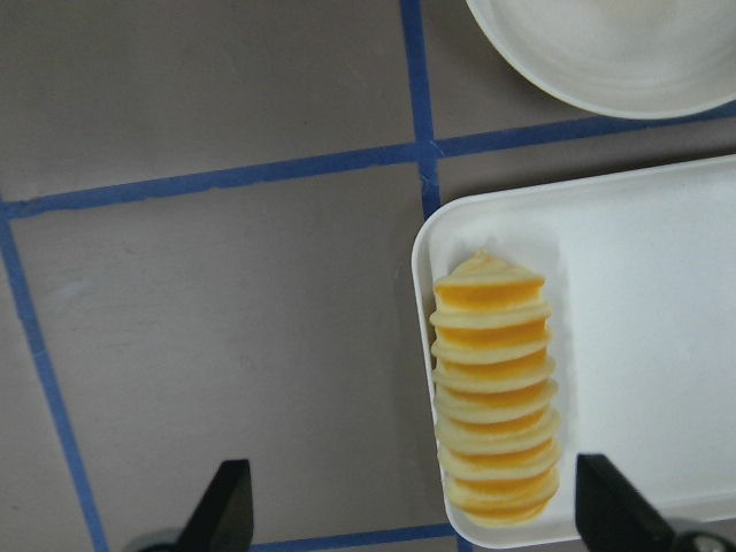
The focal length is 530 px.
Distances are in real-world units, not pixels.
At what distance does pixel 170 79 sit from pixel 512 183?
0.186 m

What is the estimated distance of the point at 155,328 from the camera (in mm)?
310

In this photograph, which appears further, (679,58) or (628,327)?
(628,327)

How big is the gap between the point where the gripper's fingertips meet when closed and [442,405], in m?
0.127

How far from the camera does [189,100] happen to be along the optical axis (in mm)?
276

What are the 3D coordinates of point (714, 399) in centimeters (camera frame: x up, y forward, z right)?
(-7.2, 31.4, 20.4)

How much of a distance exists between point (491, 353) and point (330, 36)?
0.177 metres

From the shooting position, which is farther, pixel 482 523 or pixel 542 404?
pixel 482 523

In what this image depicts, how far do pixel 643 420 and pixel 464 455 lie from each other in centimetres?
12.0

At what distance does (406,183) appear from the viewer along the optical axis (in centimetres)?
28.7

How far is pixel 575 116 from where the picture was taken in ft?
0.910

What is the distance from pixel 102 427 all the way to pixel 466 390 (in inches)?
8.81

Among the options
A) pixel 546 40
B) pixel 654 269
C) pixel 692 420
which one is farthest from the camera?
pixel 692 420

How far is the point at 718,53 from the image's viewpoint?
25.9 centimetres

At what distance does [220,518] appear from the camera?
0.384 feet

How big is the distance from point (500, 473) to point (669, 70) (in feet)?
0.724

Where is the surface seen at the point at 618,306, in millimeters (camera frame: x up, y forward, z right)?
(-16, 300, 140)

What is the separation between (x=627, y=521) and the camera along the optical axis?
11.5cm

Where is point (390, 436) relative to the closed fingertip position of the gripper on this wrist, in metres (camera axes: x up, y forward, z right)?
(-0.040, 0.168, 0.001)

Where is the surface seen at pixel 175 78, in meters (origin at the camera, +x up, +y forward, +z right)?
(0.102, 0.273, -0.099)

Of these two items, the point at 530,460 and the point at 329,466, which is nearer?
the point at 530,460

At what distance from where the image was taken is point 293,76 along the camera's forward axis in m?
0.273

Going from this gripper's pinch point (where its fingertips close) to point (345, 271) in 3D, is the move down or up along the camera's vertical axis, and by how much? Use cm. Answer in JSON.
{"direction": "up", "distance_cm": 6.1}

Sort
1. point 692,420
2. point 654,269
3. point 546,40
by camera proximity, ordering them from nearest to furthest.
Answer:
point 546,40 < point 654,269 < point 692,420

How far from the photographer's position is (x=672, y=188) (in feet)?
0.928

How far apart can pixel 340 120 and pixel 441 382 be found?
0.480ft

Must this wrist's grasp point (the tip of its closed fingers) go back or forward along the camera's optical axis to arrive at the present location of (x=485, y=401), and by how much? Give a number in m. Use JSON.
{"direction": "forward", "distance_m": 0.110}
